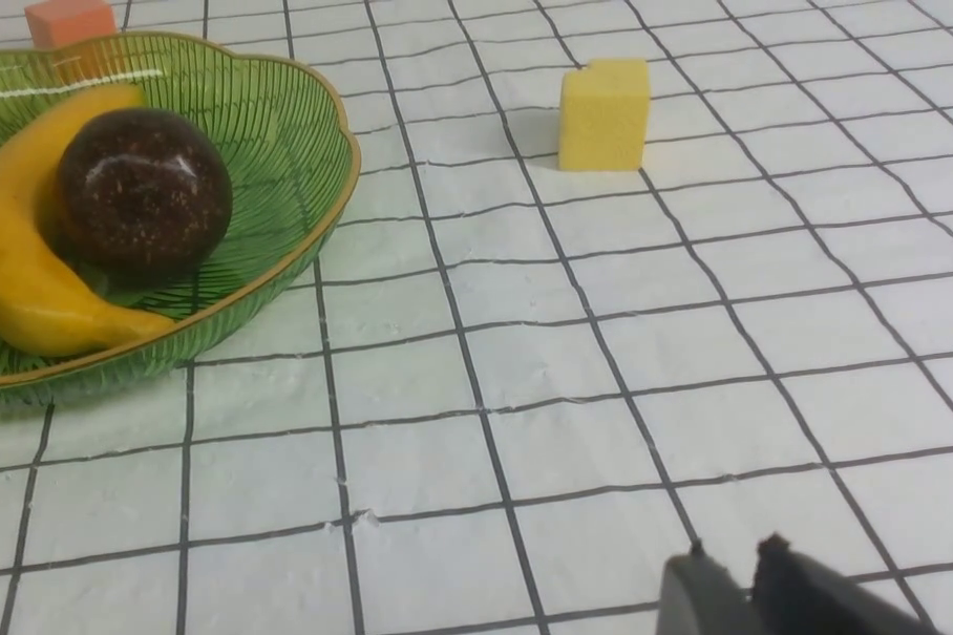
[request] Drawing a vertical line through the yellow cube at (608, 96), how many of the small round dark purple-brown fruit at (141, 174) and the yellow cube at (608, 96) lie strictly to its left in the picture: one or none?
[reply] one
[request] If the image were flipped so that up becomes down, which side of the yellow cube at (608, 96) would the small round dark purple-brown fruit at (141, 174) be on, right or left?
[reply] left
